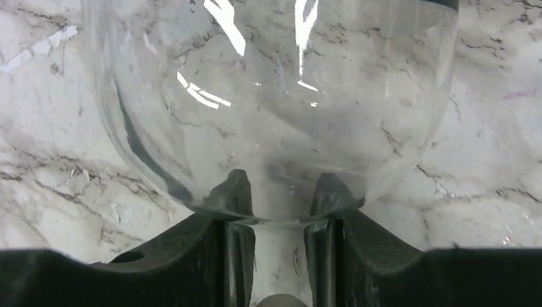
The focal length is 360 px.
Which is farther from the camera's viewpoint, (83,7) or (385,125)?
(83,7)

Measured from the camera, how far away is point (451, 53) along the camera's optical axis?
128mm

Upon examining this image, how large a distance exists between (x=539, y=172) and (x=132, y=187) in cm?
18.9

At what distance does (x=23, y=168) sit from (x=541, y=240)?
269mm

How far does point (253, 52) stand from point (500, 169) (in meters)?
0.110

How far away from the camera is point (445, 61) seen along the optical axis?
0.128m

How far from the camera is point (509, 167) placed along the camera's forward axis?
13.2cm

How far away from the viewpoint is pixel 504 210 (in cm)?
13.7

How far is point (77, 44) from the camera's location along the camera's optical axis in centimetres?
18.5

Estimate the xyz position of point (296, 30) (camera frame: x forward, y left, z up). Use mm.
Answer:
(140, -10, 49)

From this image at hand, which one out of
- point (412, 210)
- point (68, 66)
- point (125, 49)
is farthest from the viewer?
point (68, 66)

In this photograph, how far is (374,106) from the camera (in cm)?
13.8

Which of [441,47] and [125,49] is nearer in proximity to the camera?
[441,47]

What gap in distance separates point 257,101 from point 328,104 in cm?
3.1

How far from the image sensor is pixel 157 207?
0.640 feet

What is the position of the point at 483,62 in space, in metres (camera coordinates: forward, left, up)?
(0.126, -0.079, 0.034)

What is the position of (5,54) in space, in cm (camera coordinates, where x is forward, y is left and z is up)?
(20.3, 14.4, 5.4)

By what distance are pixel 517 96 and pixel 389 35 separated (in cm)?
5.3

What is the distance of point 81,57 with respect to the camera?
186mm

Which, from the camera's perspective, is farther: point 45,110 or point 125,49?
point 45,110

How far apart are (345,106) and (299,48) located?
0.098 ft

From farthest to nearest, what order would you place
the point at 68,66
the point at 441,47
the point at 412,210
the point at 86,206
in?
the point at 86,206 > the point at 68,66 > the point at 412,210 > the point at 441,47

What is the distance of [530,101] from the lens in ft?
0.407
